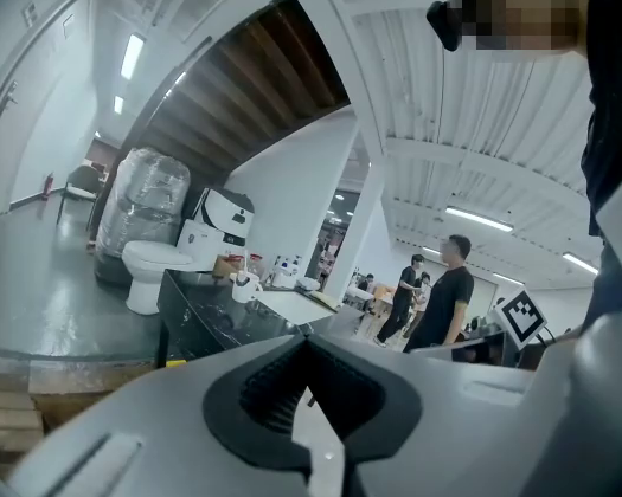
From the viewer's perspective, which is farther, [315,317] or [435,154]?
[435,154]

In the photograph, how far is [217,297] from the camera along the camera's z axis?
1.697 ft

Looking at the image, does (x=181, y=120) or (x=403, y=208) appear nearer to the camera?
(x=181, y=120)

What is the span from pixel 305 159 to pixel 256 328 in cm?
195.1

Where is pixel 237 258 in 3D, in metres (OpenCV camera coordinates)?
(-0.656, 0.089, 1.529)

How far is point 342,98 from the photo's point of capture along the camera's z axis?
1.680m

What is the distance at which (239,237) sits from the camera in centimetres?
184.1

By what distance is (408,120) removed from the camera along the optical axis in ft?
5.618

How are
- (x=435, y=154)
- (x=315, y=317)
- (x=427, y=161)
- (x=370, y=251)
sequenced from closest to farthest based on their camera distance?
(x=315, y=317)
(x=435, y=154)
(x=427, y=161)
(x=370, y=251)

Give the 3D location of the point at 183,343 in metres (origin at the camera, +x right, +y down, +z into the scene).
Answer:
(-0.345, 0.257, 0.387)

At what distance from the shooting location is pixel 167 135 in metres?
1.538

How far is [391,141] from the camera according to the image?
2.101 m

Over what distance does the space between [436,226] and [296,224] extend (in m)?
4.082

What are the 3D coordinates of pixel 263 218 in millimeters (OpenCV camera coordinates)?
(-537, -345, 1979)

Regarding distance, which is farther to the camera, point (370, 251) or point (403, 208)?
point (370, 251)

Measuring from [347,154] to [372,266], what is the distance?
3671 millimetres

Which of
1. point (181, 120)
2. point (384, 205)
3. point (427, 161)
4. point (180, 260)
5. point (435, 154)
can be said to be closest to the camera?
point (180, 260)

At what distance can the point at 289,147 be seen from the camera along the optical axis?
6.863ft

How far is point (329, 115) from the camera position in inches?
77.54

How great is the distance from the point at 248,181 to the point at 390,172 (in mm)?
2295

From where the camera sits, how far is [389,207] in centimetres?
399.4

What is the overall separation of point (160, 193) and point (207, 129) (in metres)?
1.095

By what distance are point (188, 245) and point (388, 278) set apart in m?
5.047
